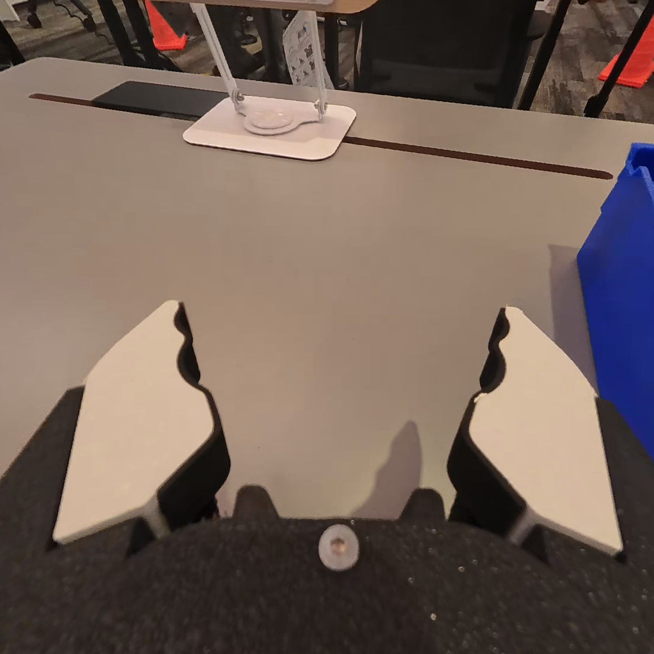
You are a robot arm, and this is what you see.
Prompt: Which one's further back, the bin at column 652, row 308 or point column 591, row 364? Use a full sentence.
Response: Seen from the camera, of the bin at column 652, row 308 and point column 591, row 364 the further one is point column 591, row 364.

Prompt: What's the distance to point column 579, row 284 from the camera position, in inches? No need to be exact. Use a full sentence.
Response: The depth of point column 579, row 284 is 11 inches.

Prompt: Note to self: check how much farther point column 443, row 285 is from the camera than point column 326, row 478. Report lengths in inches. No need to be exact. Use a full sentence.
Response: The depth gap between point column 326, row 478 and the farther point column 443, row 285 is 3 inches.

Prompt: Could you work out the distance between point column 491, row 91 and the bin at column 652, row 308, in inches? No need to be exact. Use a full sentence.
Response: The straight-line distance between point column 491, row 91 and the bin at column 652, row 308 is 45 inches.

Prompt: I'm checking: point column 491, row 91 further than 94 inches from the camera? Write 1 for yes and 0 for no.
Response: 0

Prompt: Along the viewing direction, how far away is point column 404, row 403, in inches? No need to be exact. Use a full sentence.
Response: Seen from the camera, point column 404, row 403 lies at a depth of 9 inches.

Prompt: Find the real distance, not the image one, between point column 591, row 364 and point column 443, row 285. Report lengths in inches. No need to be exact. Use a full sentence.
Response: The direct distance between point column 591, row 364 and point column 443, row 285 works out to 5 inches.

